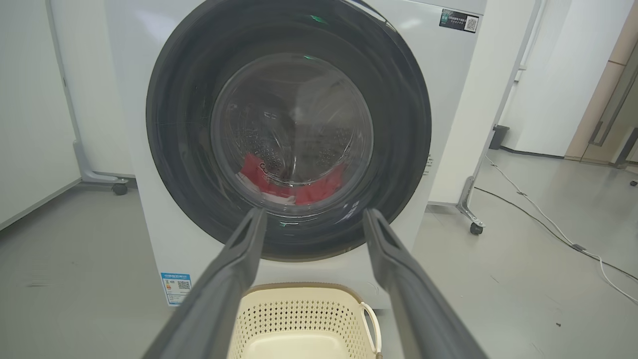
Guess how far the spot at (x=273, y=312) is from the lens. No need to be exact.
around 53 centimetres

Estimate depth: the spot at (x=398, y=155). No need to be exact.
around 41 centimetres

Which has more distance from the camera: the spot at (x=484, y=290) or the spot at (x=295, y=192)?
the spot at (x=484, y=290)

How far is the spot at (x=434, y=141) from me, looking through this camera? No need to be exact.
around 44 centimetres

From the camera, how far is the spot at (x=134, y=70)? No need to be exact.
around 33 centimetres

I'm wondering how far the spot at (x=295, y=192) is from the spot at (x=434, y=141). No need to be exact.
around 28 centimetres

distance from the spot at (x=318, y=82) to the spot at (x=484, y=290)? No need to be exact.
around 83 centimetres

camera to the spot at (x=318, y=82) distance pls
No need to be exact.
around 40 centimetres

